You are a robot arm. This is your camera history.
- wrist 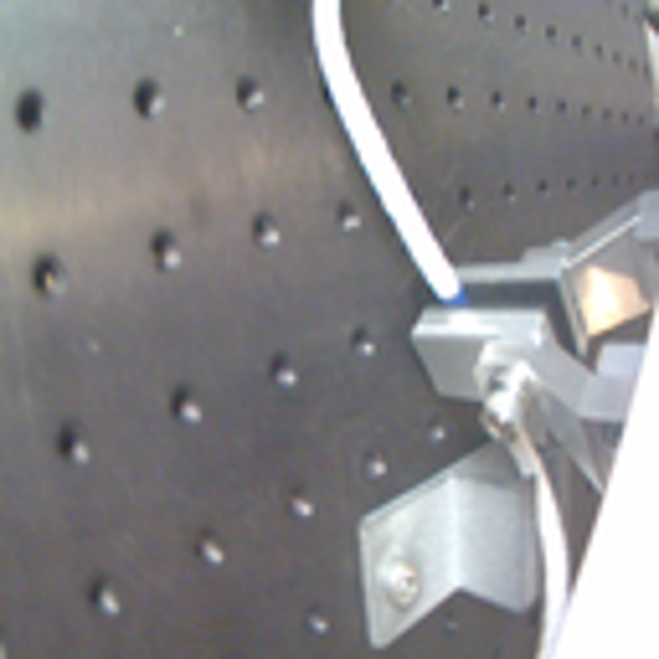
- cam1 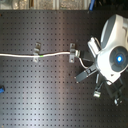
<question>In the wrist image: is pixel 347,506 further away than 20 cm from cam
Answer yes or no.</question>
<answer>no</answer>
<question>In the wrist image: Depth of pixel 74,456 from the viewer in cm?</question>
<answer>9.6</answer>
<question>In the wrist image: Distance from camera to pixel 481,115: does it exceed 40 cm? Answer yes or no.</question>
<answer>no</answer>
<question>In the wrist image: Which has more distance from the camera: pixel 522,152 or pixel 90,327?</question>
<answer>pixel 522,152</answer>
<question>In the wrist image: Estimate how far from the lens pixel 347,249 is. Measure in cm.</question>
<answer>13.5</answer>
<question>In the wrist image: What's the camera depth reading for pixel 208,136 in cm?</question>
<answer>11.3</answer>
